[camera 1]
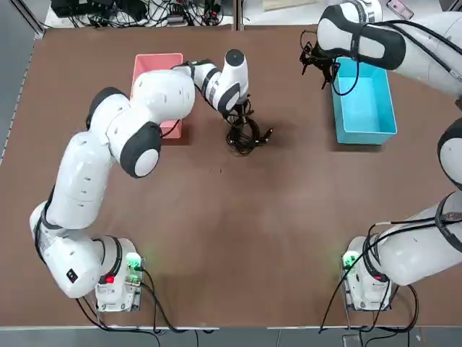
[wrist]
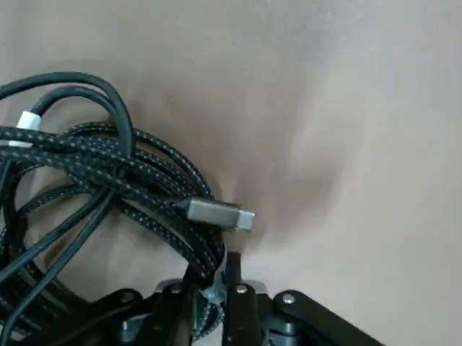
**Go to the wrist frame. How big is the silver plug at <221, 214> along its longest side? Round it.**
It measures roughly 1 inch.

